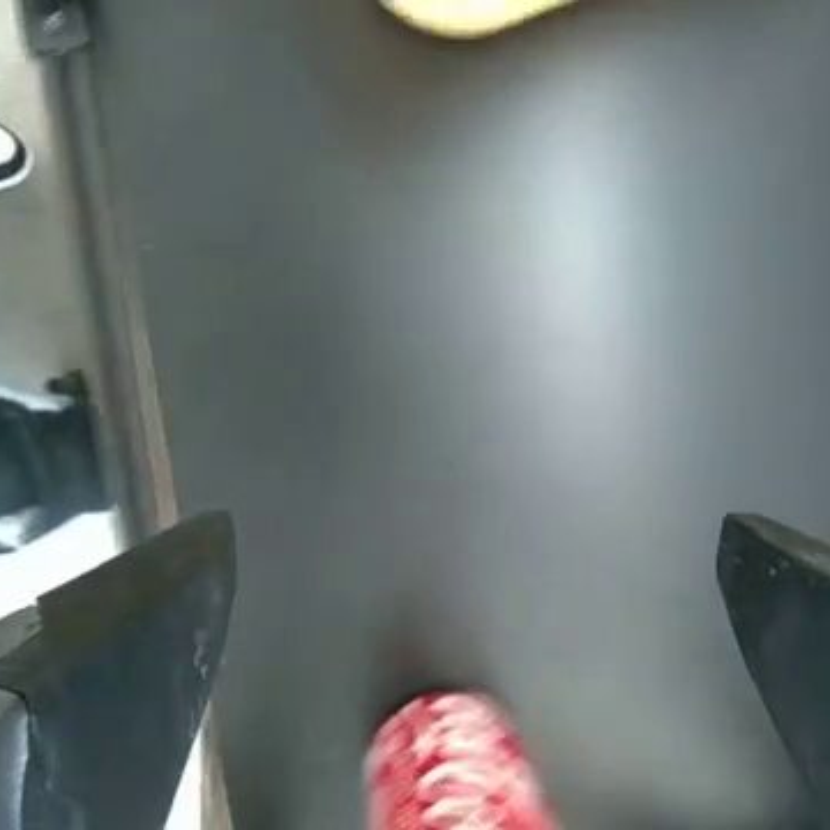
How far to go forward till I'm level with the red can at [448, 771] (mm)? Something like 113 mm.
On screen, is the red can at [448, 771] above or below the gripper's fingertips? The red can at [448, 771] appears below the gripper's fingertips in the picture.
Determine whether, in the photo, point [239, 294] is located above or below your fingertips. Point [239, 294] appears above the fingertips in the photo.
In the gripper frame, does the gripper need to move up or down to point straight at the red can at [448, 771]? It's down in the gripper's frame.
